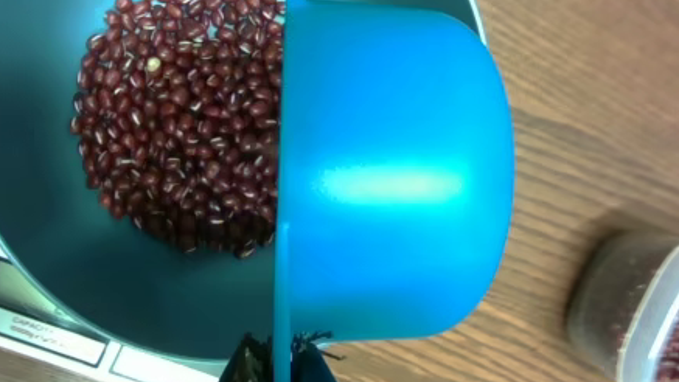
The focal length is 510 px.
How far back from the lens is the small blue scoop at (x=395, y=201)?
About 9.6 centimeters.

Is the beans at (x=185, y=123) less than 10 centimeters out from the lens? Write 1 for yes and 0 for no.
0

Estimate how far from the lens the teal bowl at (x=14, y=138) is.
Looks like 15.4 centimeters.

Depth estimate for the spot at pixel (x=121, y=149), please.
Around 19.2 centimeters.

Depth order question: does the spot at pixel (x=62, y=241) come after the spot at pixel (x=31, y=306) going away from the camera? Write 1 for yes and 0 for no.
0

